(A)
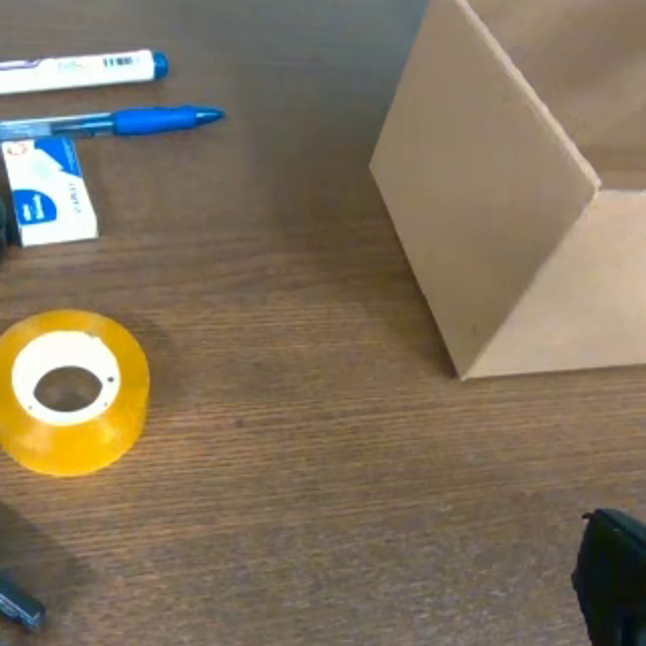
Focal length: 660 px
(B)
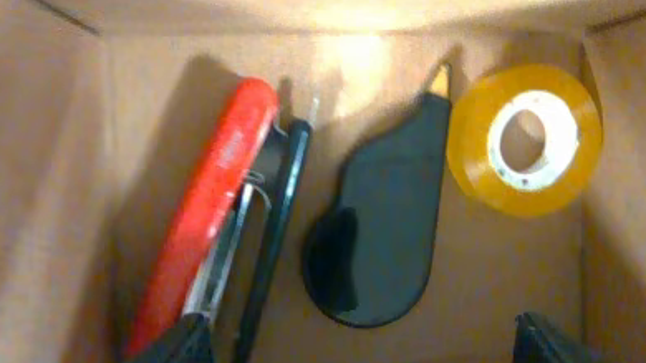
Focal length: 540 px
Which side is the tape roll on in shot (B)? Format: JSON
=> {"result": "right"}
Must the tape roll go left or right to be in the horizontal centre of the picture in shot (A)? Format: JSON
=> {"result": "right"}
